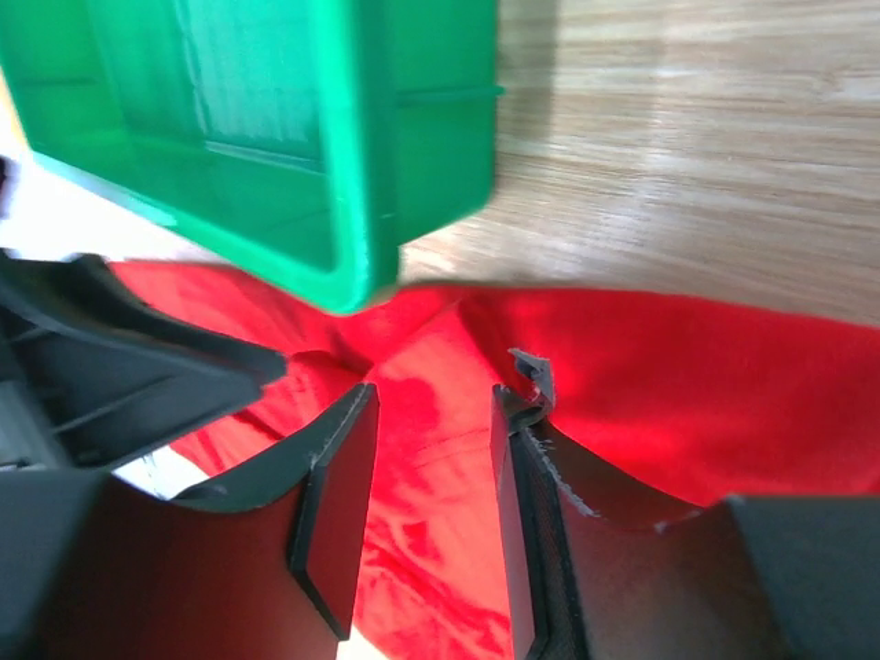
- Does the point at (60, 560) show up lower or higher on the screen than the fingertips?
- lower
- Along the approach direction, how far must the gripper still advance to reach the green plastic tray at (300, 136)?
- about 12.3 centimetres
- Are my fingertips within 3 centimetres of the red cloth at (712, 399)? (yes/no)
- no
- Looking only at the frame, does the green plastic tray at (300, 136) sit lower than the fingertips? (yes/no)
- no
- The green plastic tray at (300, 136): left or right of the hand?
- left
